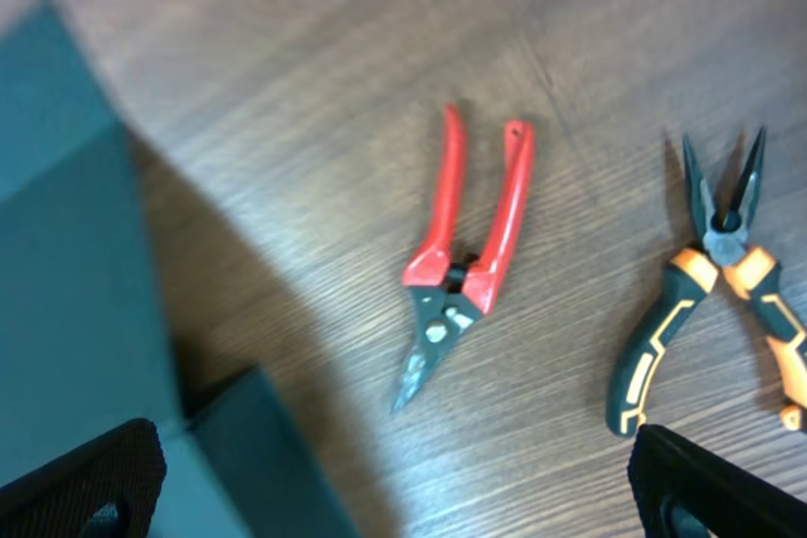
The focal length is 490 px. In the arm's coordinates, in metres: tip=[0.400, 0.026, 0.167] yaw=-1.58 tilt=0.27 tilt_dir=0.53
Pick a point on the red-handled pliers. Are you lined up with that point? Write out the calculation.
Red-handled pliers: at (453, 289)
Where the gripper would land: (442, 273)
Offset right in the image: about 0.006 m
Offset up in the image: about -0.009 m
Image right, in the arm's axes = (cos(yaw), sin(yaw)) = (cos(-1.58), sin(-1.58)) = (-0.009, -1.000)
Image up, in the arm's axes = (-sin(yaw), cos(yaw)) = (1.000, -0.009)
Move = offset right * image right + offset up * image up = 0.006 * (-0.009, -1.000) + (-0.009) * (1.000, -0.009) = (-0.009, -0.006) m
Target = tip + move = (0.400, 0.026) + (-0.009, -0.006) = (0.391, 0.020) m
Distance to move = sqrt((-0.009)^2 + (-0.006)^2) = 0.011 m
Lined up (within 0.02 m)? 0.011 < 0.02, so yes
